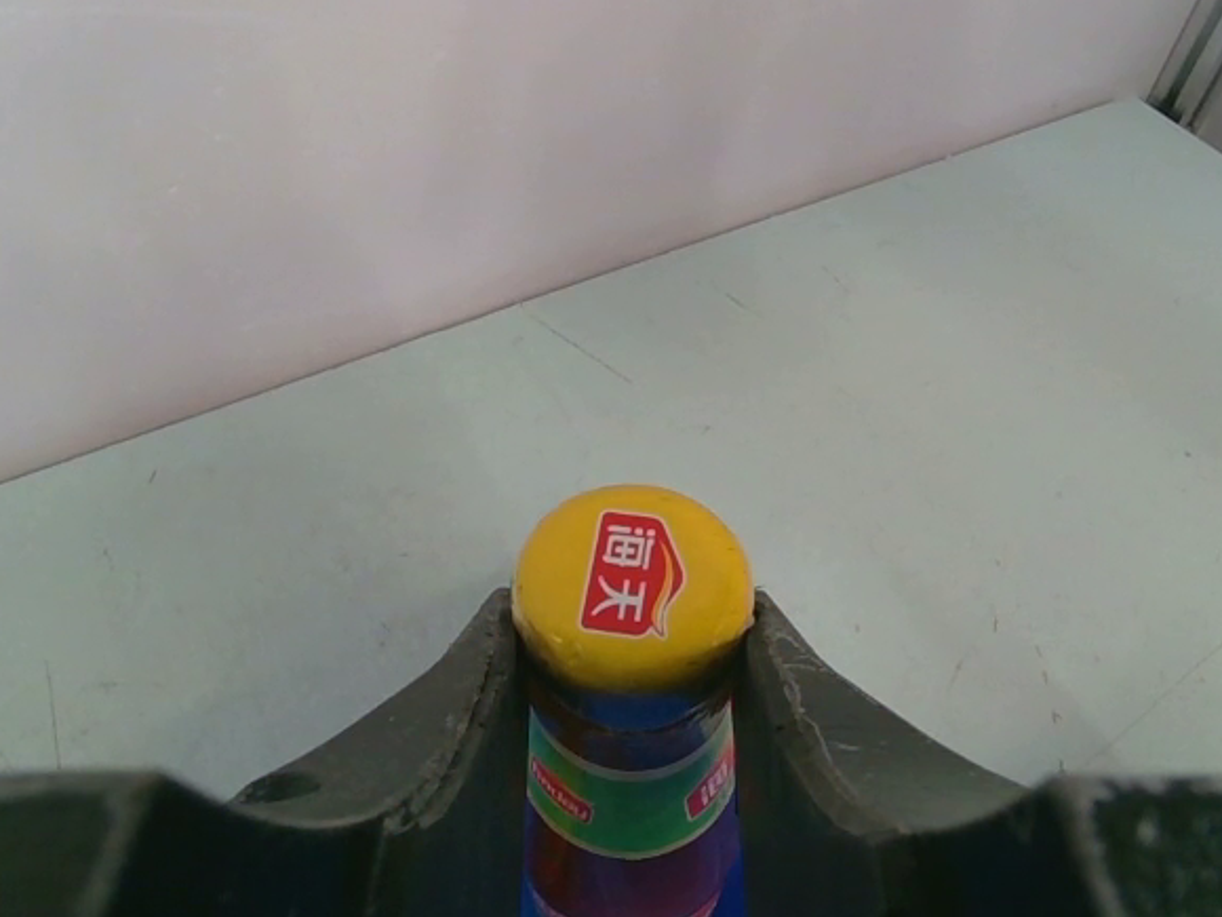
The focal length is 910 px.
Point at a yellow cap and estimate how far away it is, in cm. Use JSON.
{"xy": [633, 584], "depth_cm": 12.0}
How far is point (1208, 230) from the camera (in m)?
0.50
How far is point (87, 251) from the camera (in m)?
0.33
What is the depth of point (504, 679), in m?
0.10
